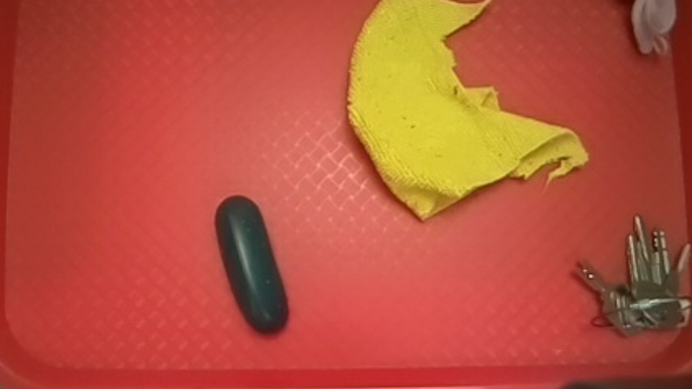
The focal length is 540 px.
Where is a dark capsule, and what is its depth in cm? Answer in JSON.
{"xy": [251, 265], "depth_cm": 26.7}
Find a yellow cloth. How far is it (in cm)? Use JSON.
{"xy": [447, 110], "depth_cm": 26.9}
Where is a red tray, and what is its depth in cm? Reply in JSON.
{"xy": [341, 362], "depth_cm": 28.2}
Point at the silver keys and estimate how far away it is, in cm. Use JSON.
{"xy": [640, 288], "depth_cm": 28.1}
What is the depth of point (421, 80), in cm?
27.1
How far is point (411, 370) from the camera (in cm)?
28.1
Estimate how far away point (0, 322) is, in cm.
27.7
